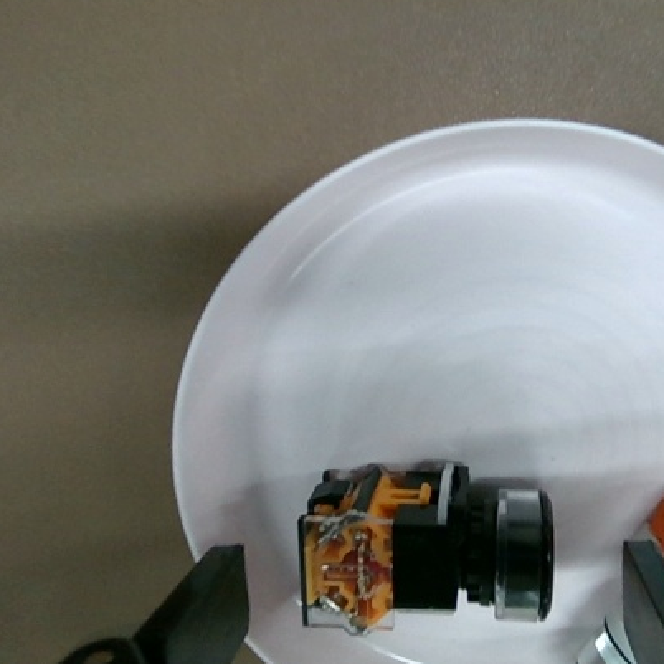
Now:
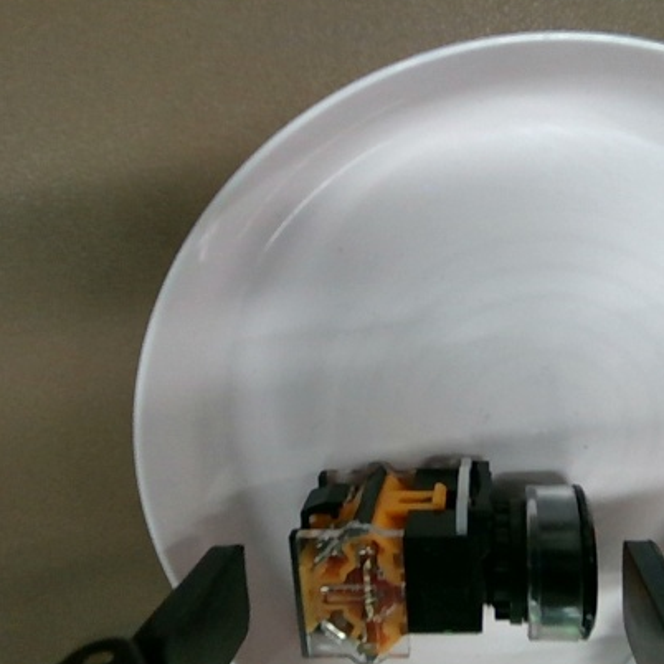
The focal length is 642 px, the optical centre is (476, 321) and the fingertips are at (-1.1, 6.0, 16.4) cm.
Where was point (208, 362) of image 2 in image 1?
[237, 373]
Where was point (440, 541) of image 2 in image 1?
[423, 529]
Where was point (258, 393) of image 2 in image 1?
[276, 401]
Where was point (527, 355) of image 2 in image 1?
[505, 378]
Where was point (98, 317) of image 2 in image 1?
[145, 330]
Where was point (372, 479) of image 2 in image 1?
[368, 478]
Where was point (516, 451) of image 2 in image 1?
[493, 459]
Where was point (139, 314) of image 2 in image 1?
[182, 330]
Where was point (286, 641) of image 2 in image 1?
[290, 614]
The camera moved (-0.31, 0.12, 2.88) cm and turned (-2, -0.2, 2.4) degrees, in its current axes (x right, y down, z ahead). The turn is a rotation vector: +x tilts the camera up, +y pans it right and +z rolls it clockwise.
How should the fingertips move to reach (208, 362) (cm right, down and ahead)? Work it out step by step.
Same point in image 1: (237, 373)
Lens distortion: small
Corrected for the turn = (237, 373) rotated by (2, 0.2, -2.4) degrees = (242, 360)
Disparity in x = 242 - 208 = 34 px
Pixels from centre = 242 - 476 = -234 px
Depth = (focal length * move right - pixels from centre * move ahead) / disparity = (642 * (-0.31) - (-234) * 2.88) / 34 = (-199.02 - (-673.92)) / 34 = 474.9 / 34 = 14.0 cm
Right of the camera = (x - centre x) * depth / focal length = (208 - 476) * 14.0 / 642 = -5.8 cm
Down from the camera = (y - centre y) * depth / focal length = (362 - 321) * 14.0 / 642 = 0.9 cm
From the fingertips = (right, down, depth) - fingertips = (-5.8, 0.9, 14.0) - (-1.1, 6.0, 16.4) = (-4.7, -5.1, -2.4) cm
Would closing now pinch that exact spot? no
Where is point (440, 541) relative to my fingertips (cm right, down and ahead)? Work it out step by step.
Same point in image 1: (423, 529)
Lens distortion: small
Corrected for the turn = (423, 529) rotated by (2, 0.2, -2.4) degrees = (434, 506)
Disparity in y = 506 - 541 = -35 px
Pixels from centre = 506 - 321 = 185 px
Depth = (focal length * move down - pixels from centre * move ahead) / disparity = (642 * 0.12 - 185 * 2.88) / (-35) = (77.04 - 532.8) / (-35) = -455.76 / (-35) = 13.0 cm
Right of the camera = (x - centre x) * depth / focal length = (440 - 476) * 13.0 / 642 = -0.7 cm
Down from the camera = (y - centre y) * depth / focal length = (541 - 321) * 13.0 / 642 = 4.5 cm
From the fingertips = (right, down, depth) - fingertips = (-0.7, 4.5, 13.0) - (-1.1, 6.0, 16.4) = (0.4, -1.5, -3.4) cm
Would closing now pinch that exact spot? no
